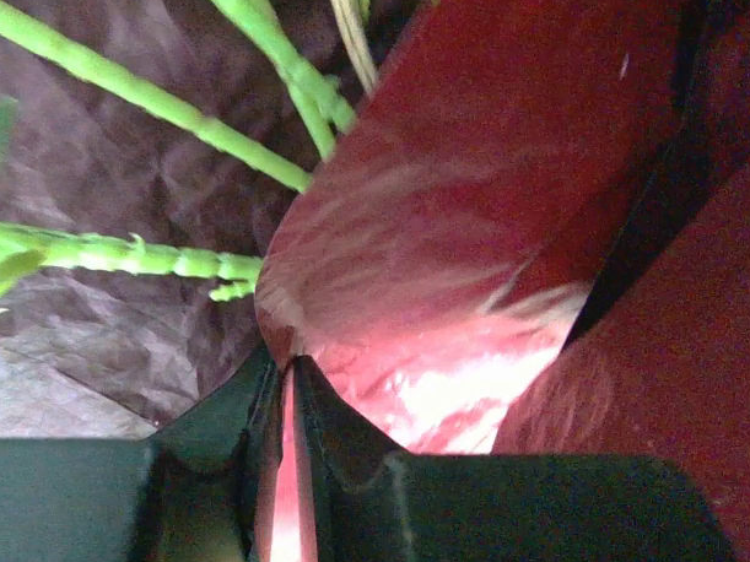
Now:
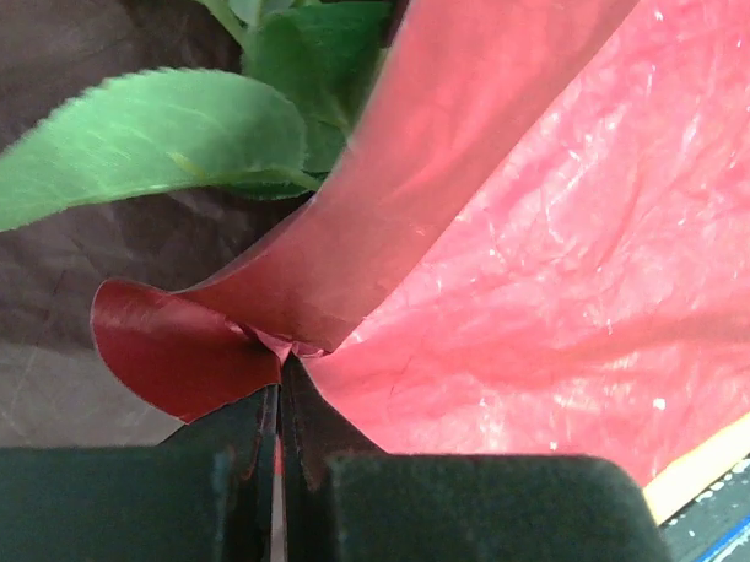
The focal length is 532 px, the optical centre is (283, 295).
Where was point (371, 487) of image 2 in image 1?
on the gripper
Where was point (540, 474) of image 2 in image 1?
on the gripper
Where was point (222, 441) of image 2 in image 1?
on the gripper
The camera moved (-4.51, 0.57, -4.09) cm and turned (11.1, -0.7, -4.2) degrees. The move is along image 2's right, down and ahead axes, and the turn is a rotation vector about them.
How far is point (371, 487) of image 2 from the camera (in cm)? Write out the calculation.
Same point in image 1: it moves with the camera, so can't triangulate
Depth by eye ≈ 3.3 cm
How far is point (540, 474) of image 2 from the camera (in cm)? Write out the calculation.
Same point in image 1: it moves with the camera, so can't triangulate
Depth by eye ≈ 3.4 cm
